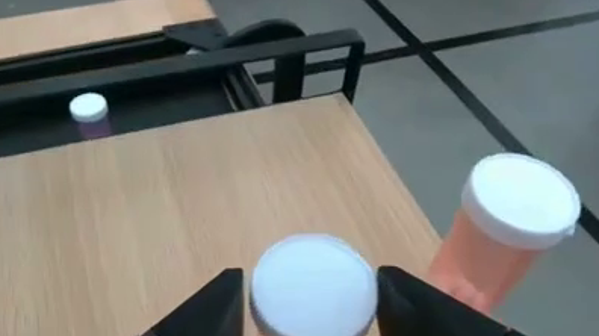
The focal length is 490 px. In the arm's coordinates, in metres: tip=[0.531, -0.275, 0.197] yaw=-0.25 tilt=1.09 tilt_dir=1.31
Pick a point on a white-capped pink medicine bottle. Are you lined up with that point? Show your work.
White-capped pink medicine bottle: at (306, 324)
Spot straight below the gripper: (309, 285)
Offset right in the picture ≈ -0.002 m
Offset up in the picture ≈ -0.012 m
Picture right, in the arm's axes = (cos(yaw), sin(yaw)) = (cos(-0.25), sin(-0.25)) = (0.969, -0.247)
Picture up, in the arm's axes = (-sin(yaw), cos(yaw)) = (0.247, 0.969)
Move = offset right * picture right + offset up * picture up = -0.002 * (0.969, -0.247) + (-0.012) * (0.247, 0.969) = (-0.005, -0.011) m
Target = tip + move = (0.531, -0.275) + (-0.005, -0.011) = (0.526, -0.286) m
Length of the move = sqrt((-0.005)^2 + (-0.011)^2) = 0.012 m
Lined up (within 0.02 m)? 0.012 < 0.02, so yes
